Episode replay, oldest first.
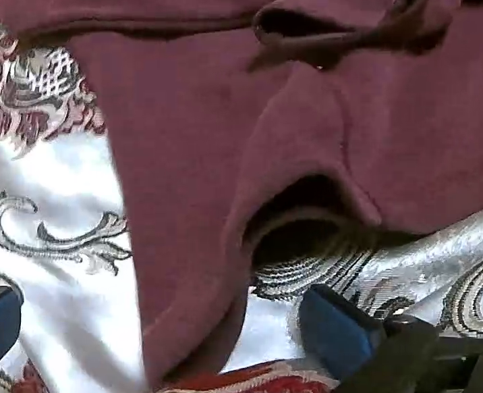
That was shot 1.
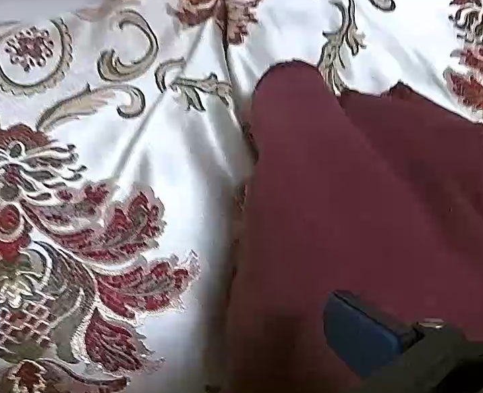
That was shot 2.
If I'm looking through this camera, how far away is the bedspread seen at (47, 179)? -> 26.3 cm
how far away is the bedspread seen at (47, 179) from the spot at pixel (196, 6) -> 22.4 cm
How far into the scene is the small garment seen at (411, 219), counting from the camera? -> 25.3 cm
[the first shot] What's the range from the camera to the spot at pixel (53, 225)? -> 23.8 cm
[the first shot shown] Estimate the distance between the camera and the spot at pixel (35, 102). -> 28.9 cm
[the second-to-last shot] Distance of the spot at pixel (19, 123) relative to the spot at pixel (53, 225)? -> 8.2 cm
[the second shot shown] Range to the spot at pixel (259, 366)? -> 20.4 cm
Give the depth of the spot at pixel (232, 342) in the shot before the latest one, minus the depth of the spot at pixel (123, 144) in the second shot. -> -12.6 cm
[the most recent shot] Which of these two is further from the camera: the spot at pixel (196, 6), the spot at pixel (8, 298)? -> the spot at pixel (196, 6)
